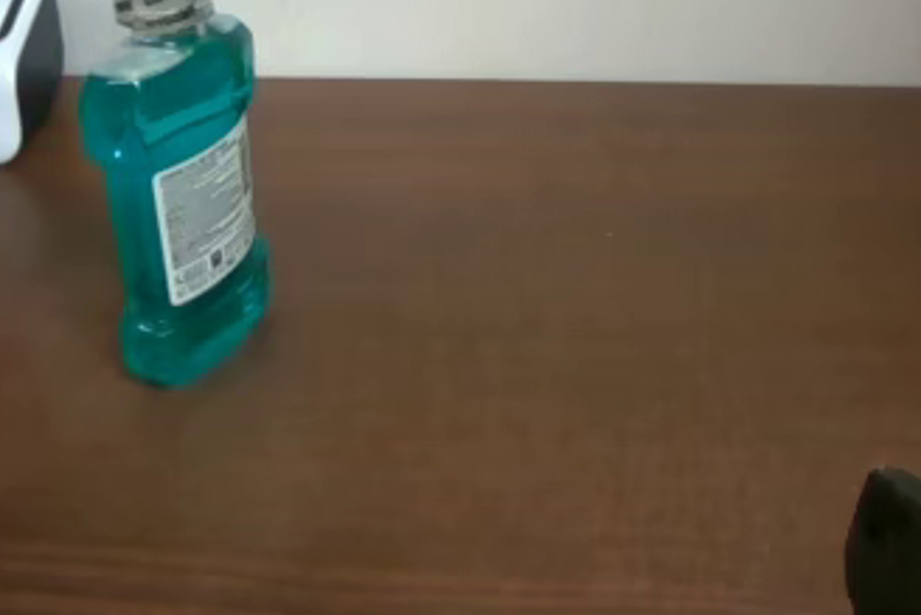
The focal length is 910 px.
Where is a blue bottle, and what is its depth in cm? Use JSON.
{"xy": [169, 94], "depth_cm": 30.1}
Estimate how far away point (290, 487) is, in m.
0.316
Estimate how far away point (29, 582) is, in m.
0.282
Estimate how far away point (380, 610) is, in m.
0.274
